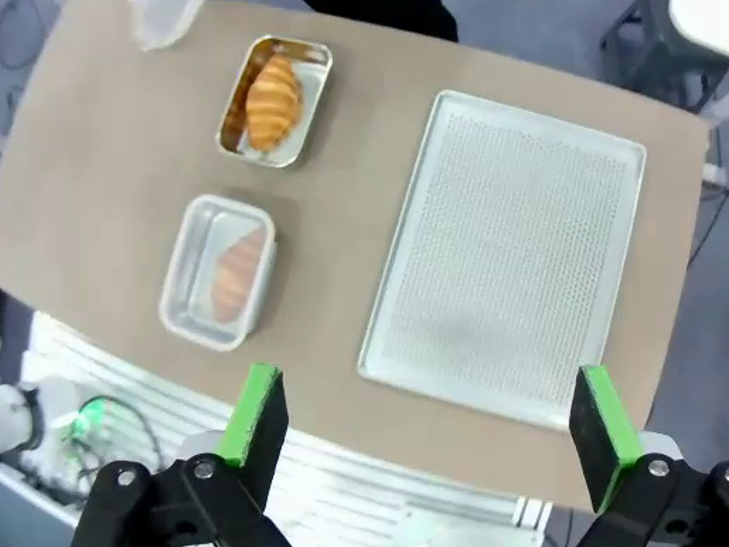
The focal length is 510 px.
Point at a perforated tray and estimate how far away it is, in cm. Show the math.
Position in the image: (496, 296)
Edges: (467, 406), (547, 116)
Apparent span = √((547 − 467)² + (406 − 116)²) = 301 px
Physical span ≈ 40.9 cm
Distance = focal length × physical span / apparent span = 510 × 40.9 / 301 = 69.3 cm
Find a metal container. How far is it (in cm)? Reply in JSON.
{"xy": [310, 57], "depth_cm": 70.6}
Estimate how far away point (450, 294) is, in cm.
67.0
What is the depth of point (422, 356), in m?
0.66
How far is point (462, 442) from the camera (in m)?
0.64
